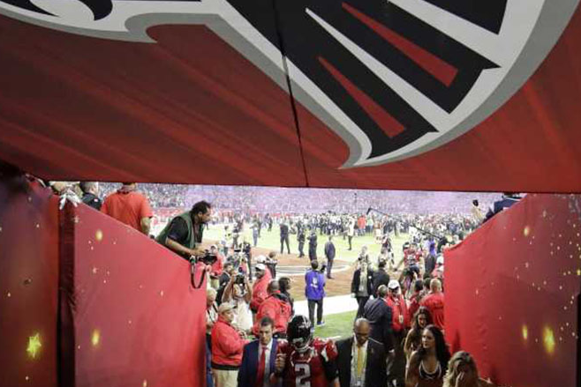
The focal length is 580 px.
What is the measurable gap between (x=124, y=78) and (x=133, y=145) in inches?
31.4

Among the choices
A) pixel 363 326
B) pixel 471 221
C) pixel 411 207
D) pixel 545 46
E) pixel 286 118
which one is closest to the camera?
pixel 545 46

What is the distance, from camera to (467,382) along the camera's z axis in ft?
14.1

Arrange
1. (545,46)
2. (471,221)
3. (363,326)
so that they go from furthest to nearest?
(471,221)
(363,326)
(545,46)

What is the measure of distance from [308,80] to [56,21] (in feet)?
2.53

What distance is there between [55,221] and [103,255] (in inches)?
20.7

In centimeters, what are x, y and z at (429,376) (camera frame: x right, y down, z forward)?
(127, 168, 515)

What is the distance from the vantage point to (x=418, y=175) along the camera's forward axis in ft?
10.3

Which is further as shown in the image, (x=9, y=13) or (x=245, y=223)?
(x=245, y=223)

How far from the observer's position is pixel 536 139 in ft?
7.83

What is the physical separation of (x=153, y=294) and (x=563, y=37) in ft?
14.5

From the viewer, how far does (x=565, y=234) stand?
3579 millimetres

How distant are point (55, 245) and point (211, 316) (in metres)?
4.64

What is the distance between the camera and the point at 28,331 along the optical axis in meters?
3.24

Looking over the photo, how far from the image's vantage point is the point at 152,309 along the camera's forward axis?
207 inches

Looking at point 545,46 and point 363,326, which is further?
point 363,326

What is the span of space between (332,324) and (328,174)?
923cm

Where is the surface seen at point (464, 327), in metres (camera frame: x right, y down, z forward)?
(1.91, 1.48, 6.23)

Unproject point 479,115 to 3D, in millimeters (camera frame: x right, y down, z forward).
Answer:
(697, -281, 2152)

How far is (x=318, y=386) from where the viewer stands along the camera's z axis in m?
4.74

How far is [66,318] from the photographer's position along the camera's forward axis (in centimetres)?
359

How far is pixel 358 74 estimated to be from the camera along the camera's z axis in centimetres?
188
